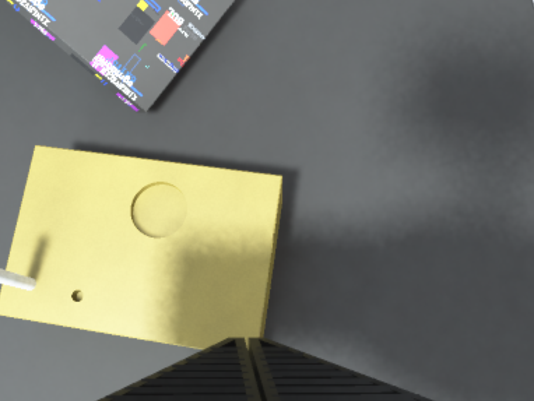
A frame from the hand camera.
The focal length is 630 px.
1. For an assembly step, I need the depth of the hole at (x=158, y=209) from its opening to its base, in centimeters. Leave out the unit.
0.5
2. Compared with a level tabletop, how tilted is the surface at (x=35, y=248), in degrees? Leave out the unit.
0
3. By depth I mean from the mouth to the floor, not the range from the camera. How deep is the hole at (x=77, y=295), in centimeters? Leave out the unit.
0.6
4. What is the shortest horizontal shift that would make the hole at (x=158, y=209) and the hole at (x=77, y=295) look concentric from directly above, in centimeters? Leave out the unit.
4.7
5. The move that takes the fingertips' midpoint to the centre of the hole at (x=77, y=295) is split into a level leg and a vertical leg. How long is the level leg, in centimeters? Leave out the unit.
7.6
